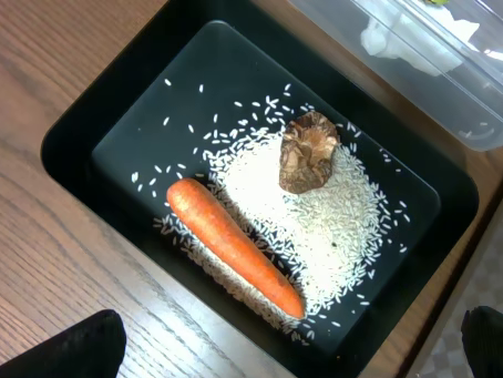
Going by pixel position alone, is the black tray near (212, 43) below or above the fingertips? above
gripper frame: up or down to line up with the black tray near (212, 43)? up
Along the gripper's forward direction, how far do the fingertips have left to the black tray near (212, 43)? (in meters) 0.252 m
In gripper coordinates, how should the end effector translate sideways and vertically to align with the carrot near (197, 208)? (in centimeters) left 6.8 cm, down 4.5 cm
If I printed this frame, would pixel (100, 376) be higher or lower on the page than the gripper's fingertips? lower
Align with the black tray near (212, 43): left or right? left
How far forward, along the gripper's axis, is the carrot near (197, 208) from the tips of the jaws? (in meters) 0.154 m
